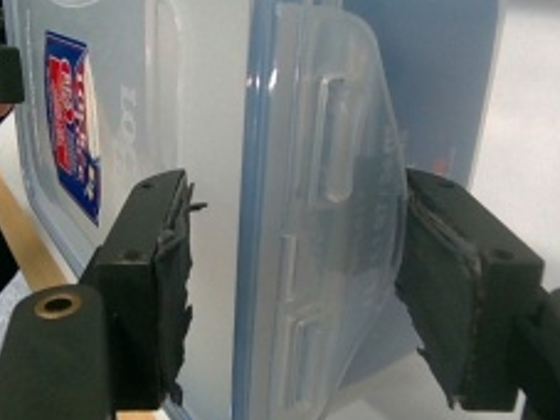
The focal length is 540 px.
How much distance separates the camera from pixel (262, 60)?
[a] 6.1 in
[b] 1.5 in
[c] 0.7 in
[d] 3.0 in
[d]
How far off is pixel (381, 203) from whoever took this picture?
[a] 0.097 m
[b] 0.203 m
[a]
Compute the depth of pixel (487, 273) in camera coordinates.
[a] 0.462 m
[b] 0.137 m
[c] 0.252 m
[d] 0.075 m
[d]
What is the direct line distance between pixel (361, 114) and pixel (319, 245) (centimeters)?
2.3 cm
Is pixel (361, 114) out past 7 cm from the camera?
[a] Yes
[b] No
[a]
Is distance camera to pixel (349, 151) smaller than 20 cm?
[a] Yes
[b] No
[a]
